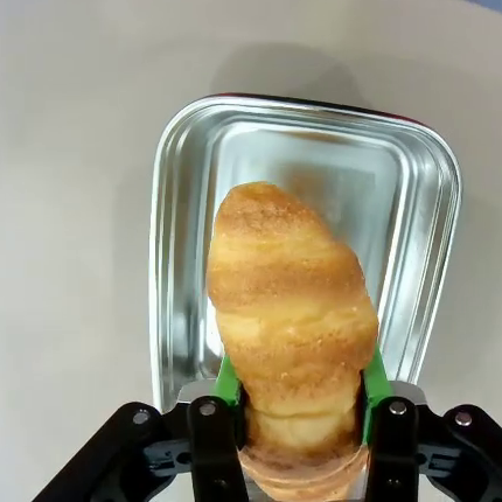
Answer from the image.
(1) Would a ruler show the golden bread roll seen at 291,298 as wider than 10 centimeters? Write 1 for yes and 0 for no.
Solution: 0
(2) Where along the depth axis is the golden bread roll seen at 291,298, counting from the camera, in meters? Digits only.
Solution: 0.108
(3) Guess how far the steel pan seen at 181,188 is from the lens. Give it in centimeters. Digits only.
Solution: 19.1
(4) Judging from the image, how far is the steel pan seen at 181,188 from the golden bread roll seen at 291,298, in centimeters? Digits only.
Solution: 10.6
